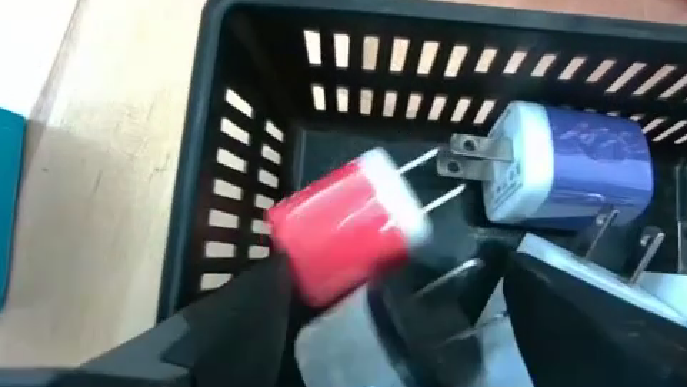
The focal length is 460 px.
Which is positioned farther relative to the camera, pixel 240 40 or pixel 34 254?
pixel 34 254

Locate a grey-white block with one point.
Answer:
(347,356)

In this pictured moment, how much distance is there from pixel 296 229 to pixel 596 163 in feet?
0.252

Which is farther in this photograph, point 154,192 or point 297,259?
point 154,192

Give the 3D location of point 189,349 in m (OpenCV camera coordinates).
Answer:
(-0.020, 0.021, 0.062)

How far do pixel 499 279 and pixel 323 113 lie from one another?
0.073m

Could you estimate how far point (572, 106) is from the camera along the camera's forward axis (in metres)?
0.122

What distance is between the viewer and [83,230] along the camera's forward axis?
5.81 inches

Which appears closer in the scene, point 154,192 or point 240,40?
point 240,40

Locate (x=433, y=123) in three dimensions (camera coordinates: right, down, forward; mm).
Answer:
(28, -22, 142)

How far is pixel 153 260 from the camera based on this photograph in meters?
0.146

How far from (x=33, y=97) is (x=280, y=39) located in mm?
98

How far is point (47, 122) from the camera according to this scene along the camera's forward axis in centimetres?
15.2

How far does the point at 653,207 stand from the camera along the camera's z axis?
139mm

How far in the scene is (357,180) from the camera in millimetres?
109

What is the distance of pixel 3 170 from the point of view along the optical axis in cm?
14.3

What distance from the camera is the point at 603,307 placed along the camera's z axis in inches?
2.93

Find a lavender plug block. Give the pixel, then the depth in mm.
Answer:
(569,167), 114 mm

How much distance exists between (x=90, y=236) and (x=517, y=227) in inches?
5.22

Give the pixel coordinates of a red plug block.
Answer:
(347, 226)
